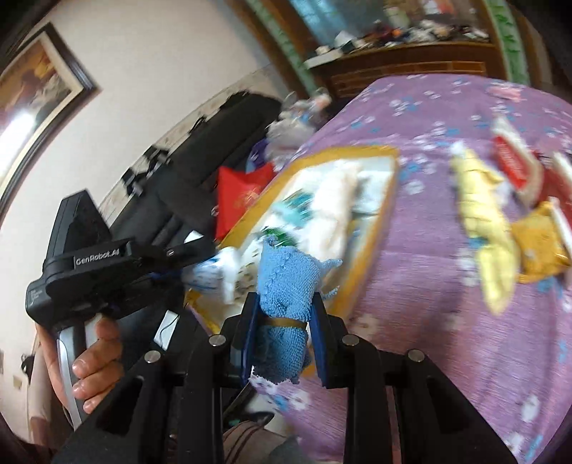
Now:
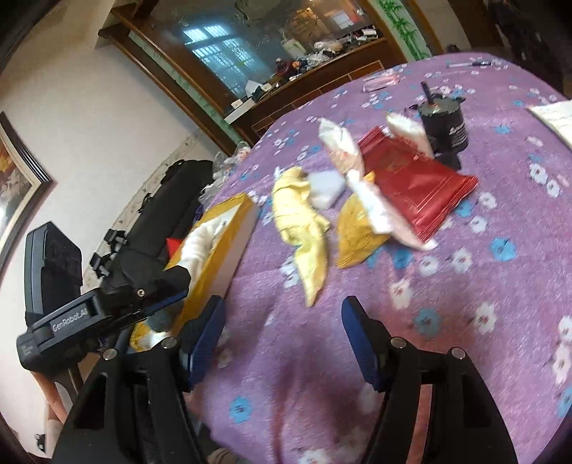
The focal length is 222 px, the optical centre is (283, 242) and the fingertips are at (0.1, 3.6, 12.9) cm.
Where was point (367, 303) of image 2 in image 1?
[544, 328]
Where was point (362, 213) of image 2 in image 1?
[560, 244]
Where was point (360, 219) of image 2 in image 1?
[558, 249]
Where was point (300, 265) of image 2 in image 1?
[483, 265]
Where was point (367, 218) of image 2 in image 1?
[566, 253]
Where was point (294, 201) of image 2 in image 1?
[486, 191]
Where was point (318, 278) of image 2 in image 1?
[505, 288]
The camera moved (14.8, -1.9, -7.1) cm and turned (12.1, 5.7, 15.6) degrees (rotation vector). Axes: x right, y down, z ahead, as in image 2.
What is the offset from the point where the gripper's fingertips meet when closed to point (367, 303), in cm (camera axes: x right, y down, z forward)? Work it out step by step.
Same point in image 1: (544, 328)
Lens distortion: too large to triangulate
Depth ≈ 15.7 cm
Right of the camera ≈ 6.4 cm
Down from the camera ≈ 4.7 cm
From the fingertips = (right, down, depth) − fingertips = (6.4, 4.7, 15.7) − (0.1, 3.6, 12.9) = (6.3, 1.1, 2.8) cm
If I closed now, would that point be between the fingertips? no
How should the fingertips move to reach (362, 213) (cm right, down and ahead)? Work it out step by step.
Same point in image 1: (560, 244)
Lens distortion: too large to triangulate
Depth ≈ 15.9 cm
Right of the camera ≈ 6.0 cm
Down from the camera ≈ -2.2 cm
From the fingertips = (right, down, depth) − fingertips = (6.0, -2.2, 15.9) − (0.1, 3.6, 12.9) = (5.9, -5.8, 3.0) cm
If I closed now, would that point be between the fingertips? no
